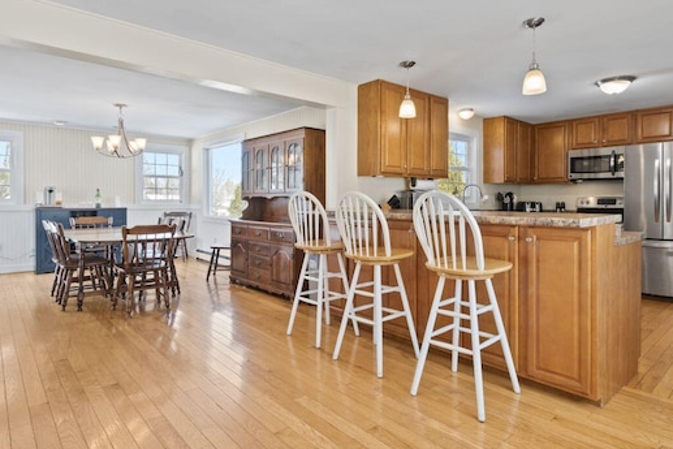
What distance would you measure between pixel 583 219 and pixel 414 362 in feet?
4.57

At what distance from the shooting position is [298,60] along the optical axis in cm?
356

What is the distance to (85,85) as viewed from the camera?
14.8 ft

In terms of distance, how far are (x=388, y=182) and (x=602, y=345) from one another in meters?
2.84

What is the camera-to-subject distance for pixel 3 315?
4.09 meters

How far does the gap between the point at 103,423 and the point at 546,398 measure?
2.25 metres

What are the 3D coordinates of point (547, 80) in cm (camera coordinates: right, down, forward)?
(207, -142, 391)

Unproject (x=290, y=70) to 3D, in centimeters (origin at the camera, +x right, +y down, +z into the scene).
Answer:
(-40, -138, 376)

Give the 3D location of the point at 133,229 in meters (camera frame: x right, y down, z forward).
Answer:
(-1.93, 0.05, 4.13)

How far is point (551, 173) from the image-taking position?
5.82 m

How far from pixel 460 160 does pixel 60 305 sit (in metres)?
5.03

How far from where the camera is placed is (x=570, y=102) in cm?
474

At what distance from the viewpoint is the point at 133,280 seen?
4.28 meters

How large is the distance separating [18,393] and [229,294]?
2.52 meters

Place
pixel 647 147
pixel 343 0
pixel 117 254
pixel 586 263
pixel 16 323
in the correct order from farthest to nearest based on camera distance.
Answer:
pixel 117 254
pixel 647 147
pixel 16 323
pixel 343 0
pixel 586 263

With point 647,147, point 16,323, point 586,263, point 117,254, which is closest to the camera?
point 586,263

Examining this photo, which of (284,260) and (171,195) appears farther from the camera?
(171,195)

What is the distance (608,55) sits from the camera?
10.7ft

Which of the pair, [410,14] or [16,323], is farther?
[16,323]

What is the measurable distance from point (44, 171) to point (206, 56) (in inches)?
196

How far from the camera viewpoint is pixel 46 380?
261 cm

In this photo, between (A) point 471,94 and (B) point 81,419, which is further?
(A) point 471,94

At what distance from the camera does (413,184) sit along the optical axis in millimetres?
4763
